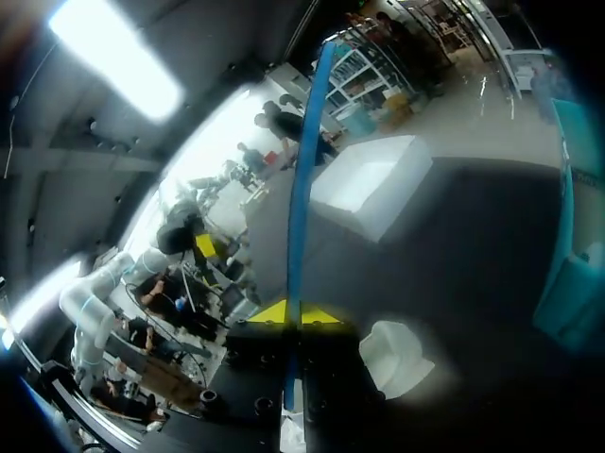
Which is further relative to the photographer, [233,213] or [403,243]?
[233,213]

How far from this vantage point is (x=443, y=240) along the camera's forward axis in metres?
0.294

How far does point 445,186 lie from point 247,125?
459.7cm

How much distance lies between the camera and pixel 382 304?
0.321m

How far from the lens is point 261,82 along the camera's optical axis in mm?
3915

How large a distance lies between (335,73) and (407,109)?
5.071 feet

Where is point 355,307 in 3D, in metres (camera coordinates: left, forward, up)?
(-0.119, 0.364, -0.156)

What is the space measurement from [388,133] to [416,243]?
3024 mm

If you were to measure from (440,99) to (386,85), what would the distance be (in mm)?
957

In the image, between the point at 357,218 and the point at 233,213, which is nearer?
the point at 357,218

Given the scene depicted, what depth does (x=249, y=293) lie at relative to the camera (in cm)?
197.1

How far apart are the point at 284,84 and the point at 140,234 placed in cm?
503.5

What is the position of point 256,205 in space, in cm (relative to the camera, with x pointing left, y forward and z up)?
(42.0, 208.3, 25.1)

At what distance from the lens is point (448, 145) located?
146.9cm

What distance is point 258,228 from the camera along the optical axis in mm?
1355

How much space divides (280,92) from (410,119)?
3.258 metres

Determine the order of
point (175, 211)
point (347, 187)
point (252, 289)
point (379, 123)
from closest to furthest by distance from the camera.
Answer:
1. point (175, 211)
2. point (347, 187)
3. point (252, 289)
4. point (379, 123)

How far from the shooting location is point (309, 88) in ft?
13.852

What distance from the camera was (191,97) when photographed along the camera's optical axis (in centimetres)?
316.0

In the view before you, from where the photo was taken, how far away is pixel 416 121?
226.1 centimetres

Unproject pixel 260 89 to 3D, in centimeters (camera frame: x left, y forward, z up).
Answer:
(87.6, 396.6, 342.7)

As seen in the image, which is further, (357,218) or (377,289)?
(357,218)

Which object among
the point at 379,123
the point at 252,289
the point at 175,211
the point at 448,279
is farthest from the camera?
the point at 379,123
